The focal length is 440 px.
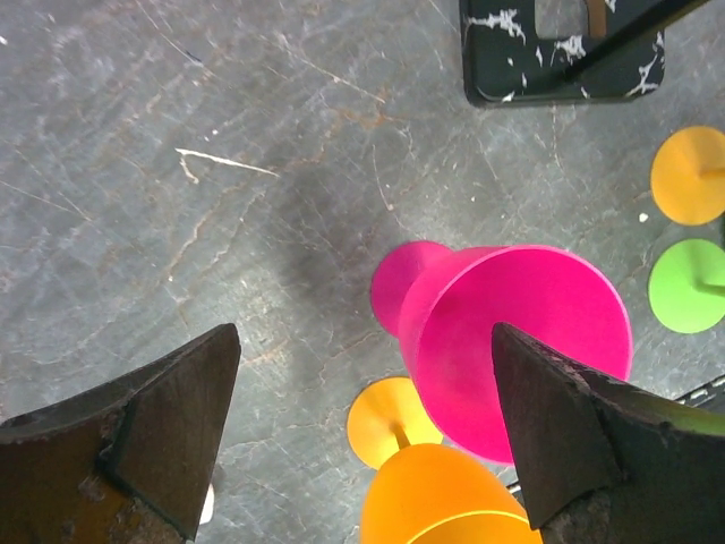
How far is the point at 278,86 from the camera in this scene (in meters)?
0.296

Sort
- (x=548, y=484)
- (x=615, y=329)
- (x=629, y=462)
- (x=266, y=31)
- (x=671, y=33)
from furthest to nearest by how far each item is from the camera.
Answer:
(x=671, y=33)
(x=266, y=31)
(x=615, y=329)
(x=548, y=484)
(x=629, y=462)

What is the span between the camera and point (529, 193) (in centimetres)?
32.4

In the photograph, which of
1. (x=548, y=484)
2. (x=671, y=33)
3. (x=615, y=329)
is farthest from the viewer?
(x=671, y=33)

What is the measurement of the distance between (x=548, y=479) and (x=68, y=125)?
332 mm

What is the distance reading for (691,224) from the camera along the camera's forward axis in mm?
340

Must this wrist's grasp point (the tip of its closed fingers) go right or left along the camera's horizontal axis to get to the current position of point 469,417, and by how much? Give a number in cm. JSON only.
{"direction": "right", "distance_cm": 4.4}

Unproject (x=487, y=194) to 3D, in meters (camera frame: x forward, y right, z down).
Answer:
(0.320, 0.086, -0.056)

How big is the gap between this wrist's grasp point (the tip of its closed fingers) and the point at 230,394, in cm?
4.7

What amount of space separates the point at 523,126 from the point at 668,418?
288 mm

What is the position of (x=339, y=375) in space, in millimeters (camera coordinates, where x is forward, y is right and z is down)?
(322, -22, 76)

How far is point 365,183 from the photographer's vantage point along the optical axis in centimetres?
30.9

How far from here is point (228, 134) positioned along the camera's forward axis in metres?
0.296

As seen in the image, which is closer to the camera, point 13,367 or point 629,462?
point 629,462

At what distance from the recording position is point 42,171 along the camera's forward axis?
285 mm

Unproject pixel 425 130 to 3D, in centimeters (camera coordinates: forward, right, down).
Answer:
(31.0, 3.9, -9.8)

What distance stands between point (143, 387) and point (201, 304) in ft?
0.745

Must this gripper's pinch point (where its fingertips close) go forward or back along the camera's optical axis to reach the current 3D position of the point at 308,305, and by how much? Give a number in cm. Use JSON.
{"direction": "forward", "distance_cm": 16.5}

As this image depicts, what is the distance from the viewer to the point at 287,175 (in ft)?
0.993

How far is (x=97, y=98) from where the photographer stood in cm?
28.4

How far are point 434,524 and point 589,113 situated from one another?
0.297 metres

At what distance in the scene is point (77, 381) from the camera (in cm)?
30.2

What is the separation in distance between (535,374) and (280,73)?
0.265 meters

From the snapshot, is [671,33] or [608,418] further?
[671,33]

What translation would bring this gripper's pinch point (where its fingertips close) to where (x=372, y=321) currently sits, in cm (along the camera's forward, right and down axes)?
(17.2, 0.4, 1.7)

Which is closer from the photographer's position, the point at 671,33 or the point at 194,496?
the point at 194,496

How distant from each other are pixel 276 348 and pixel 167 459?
8.75 inches
